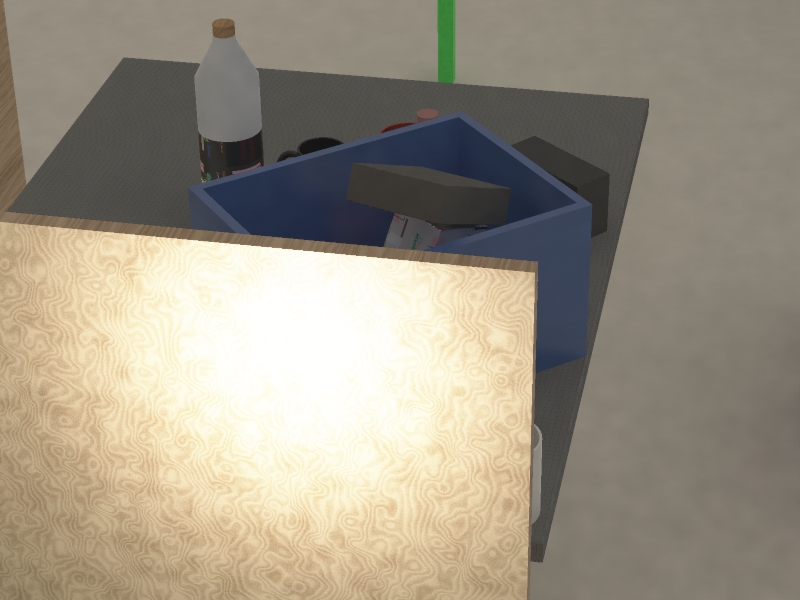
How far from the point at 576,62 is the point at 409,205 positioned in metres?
2.550

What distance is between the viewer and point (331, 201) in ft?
8.654

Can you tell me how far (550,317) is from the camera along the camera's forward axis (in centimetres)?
252.8

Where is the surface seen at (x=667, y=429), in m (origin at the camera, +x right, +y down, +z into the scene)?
(0.474, 0.229, 3.609)

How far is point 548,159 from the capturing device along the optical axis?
2850 mm

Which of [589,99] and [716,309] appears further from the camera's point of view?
[716,309]

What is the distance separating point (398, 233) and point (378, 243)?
0.148 metres

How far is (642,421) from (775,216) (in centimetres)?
81.5

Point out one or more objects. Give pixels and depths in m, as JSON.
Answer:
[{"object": "bottle", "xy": [228, 107], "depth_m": 2.745}]

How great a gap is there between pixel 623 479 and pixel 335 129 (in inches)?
32.37

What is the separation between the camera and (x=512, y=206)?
2624mm

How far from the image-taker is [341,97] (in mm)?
3235

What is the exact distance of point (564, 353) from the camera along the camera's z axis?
257.0cm

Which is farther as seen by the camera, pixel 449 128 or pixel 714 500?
pixel 714 500

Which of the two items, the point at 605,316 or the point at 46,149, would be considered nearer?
the point at 605,316

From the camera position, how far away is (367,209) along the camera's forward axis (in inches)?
105.29

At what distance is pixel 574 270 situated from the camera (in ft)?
8.242

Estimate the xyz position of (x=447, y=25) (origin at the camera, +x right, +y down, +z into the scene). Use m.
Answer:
(0.110, -0.637, 4.730)
